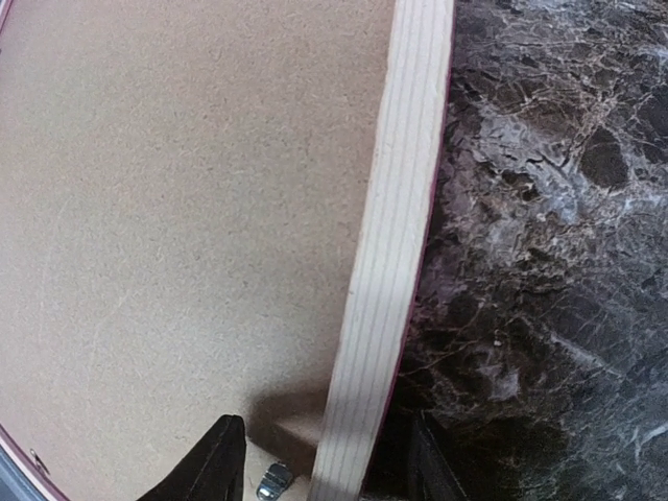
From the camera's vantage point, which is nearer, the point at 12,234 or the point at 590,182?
the point at 590,182

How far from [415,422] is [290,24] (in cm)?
12.7

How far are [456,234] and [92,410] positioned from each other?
0.17 meters

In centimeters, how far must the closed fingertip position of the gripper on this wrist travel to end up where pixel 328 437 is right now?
0.2

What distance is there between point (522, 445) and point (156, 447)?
137mm

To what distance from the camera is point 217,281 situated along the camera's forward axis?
109 mm

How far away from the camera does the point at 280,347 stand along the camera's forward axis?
10.4 centimetres

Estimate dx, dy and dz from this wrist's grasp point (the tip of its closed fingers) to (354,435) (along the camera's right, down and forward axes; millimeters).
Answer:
(8, -1, -4)

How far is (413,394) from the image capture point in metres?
0.10

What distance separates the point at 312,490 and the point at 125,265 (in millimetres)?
102

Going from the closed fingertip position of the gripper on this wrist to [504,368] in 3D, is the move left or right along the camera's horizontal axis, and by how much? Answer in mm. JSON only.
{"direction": "right", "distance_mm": 50}

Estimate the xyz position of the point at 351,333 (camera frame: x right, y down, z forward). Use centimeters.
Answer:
(0.7, 2.1, 8.9)

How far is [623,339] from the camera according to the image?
75mm

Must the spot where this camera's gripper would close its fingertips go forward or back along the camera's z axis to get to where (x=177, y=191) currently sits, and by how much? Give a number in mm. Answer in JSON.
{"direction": "forward", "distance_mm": 19}

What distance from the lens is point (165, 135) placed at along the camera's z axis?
0.11 meters

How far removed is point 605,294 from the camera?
7.7 centimetres

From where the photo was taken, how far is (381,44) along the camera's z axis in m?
0.09

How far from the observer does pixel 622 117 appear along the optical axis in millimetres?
72

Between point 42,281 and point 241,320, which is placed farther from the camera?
point 42,281

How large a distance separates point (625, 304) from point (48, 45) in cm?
27.9

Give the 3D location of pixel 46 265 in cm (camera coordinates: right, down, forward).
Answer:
(-13.4, 0.7, 13.7)

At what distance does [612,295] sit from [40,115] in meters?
0.25

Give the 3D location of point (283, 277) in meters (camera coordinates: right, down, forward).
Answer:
(-0.012, 0.007, 0.103)

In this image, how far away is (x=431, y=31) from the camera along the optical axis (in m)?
0.08

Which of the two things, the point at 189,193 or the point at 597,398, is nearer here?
the point at 597,398
